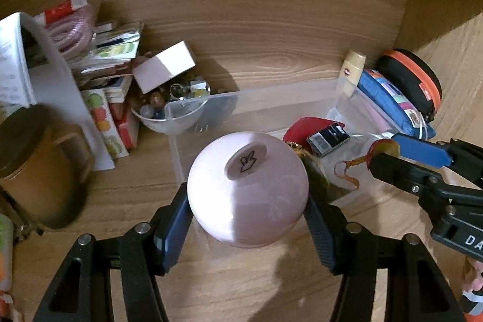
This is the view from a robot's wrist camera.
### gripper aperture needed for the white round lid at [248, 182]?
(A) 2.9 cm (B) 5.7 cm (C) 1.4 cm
(B)

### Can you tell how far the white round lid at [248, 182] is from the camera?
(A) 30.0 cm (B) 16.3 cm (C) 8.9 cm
(C)

